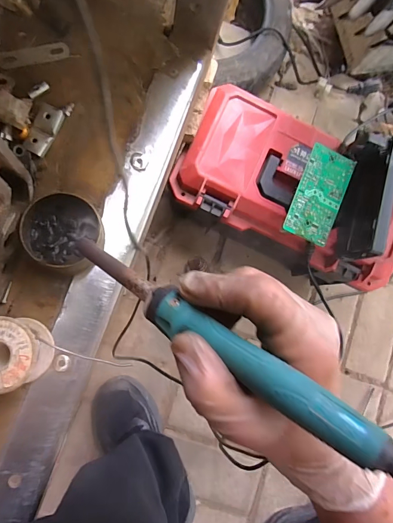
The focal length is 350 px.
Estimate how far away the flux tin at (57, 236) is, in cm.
30.0
